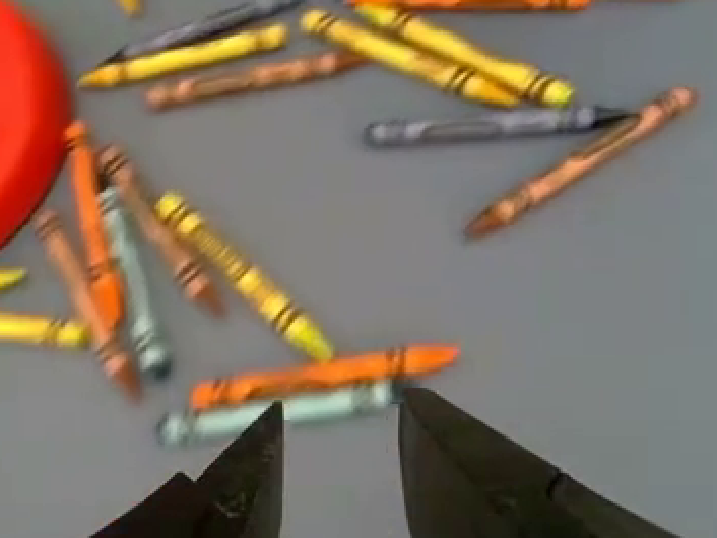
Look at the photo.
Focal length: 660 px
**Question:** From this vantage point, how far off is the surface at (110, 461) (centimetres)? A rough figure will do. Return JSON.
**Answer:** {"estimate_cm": 22}

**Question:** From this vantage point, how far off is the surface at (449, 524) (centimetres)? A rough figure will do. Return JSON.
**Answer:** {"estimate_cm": 8}

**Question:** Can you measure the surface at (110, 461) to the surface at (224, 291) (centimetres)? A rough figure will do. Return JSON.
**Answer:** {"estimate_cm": 7}

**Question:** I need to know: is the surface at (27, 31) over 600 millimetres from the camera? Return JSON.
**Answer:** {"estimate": false}

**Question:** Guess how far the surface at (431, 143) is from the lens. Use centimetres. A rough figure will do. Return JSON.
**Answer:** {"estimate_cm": 26}

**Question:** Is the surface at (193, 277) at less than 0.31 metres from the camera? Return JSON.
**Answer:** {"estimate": true}

